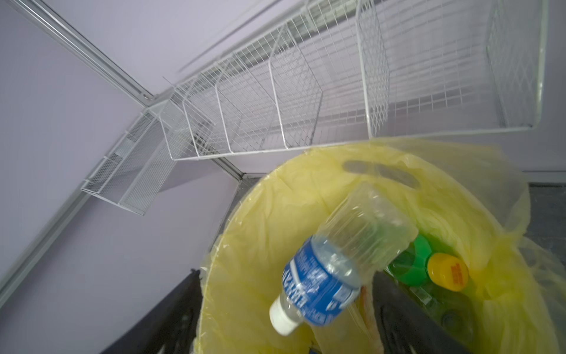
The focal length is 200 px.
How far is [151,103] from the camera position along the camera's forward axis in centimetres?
58.1

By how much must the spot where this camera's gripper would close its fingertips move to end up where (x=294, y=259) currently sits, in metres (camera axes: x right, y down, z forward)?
(0.007, 0.013, 0.057)

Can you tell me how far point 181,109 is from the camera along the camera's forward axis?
544 mm

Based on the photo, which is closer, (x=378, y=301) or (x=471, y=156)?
(x=378, y=301)

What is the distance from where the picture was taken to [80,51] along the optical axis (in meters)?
0.488

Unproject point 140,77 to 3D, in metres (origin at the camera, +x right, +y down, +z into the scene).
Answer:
(-0.399, -0.238, 0.542)

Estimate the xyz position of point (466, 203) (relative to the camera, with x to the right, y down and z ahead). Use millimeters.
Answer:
(128, 22, 141)

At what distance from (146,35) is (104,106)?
0.840 feet

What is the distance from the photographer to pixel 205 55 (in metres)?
0.401

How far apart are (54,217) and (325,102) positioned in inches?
25.82

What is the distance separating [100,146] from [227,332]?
1.904 feet

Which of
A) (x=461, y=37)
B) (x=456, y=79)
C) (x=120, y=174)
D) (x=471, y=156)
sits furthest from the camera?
(x=120, y=174)

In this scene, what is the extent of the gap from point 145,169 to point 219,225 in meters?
0.369

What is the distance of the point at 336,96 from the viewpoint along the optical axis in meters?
0.390

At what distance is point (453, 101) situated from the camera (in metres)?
0.322

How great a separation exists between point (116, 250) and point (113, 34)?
50.8 cm

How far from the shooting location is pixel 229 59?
0.350 meters

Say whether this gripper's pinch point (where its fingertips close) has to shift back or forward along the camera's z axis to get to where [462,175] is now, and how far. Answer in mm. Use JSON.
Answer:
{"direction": "forward", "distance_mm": 46}

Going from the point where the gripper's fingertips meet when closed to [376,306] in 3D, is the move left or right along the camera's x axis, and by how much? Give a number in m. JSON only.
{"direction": "right", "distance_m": 0.041}

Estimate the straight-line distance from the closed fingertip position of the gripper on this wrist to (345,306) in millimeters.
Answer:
71

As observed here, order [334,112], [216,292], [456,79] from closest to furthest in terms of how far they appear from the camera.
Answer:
1. [216,292]
2. [456,79]
3. [334,112]

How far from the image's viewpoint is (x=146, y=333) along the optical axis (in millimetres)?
61

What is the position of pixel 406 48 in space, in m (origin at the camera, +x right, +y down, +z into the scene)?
(0.170, -0.161, 0.281)

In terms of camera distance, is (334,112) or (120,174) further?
(120,174)

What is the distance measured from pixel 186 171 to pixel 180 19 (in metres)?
0.471

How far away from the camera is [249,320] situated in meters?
0.237

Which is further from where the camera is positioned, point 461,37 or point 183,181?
point 183,181
